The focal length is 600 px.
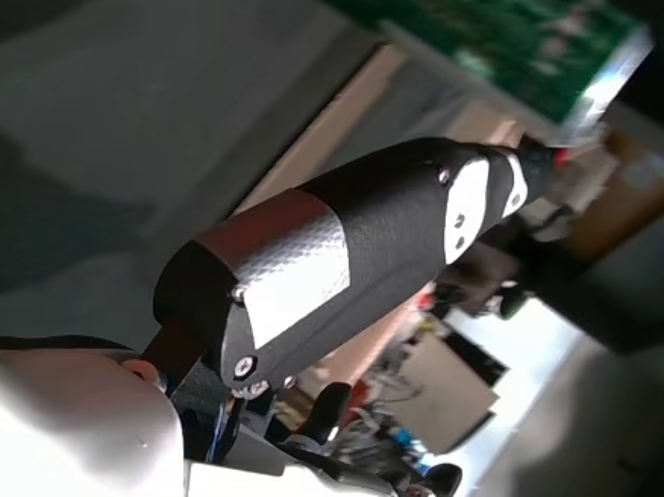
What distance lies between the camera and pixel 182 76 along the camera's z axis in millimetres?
211

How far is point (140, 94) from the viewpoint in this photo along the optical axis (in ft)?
0.649

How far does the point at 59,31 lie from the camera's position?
155 millimetres

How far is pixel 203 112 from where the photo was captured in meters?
0.236

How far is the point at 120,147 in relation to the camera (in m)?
0.205

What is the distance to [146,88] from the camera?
0.651 ft

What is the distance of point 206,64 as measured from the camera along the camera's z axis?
0.217 m

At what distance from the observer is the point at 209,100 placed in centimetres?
23.3

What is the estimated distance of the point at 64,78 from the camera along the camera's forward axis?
16.6 centimetres
